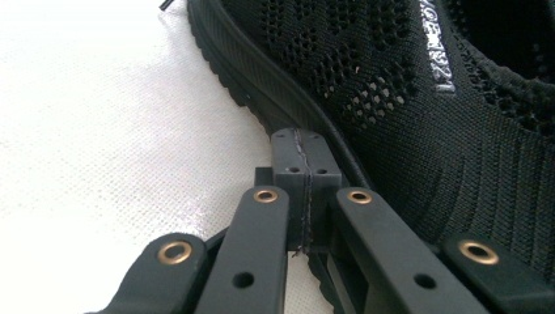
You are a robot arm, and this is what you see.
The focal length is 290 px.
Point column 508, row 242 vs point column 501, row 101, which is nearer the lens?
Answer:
Point column 508, row 242.
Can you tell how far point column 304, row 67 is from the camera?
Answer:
147 millimetres.
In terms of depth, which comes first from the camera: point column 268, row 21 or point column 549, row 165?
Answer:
Point column 549, row 165.
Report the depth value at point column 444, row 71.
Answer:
117 millimetres.
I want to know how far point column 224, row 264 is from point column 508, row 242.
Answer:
93 millimetres.
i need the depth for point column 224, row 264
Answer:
55 millimetres.
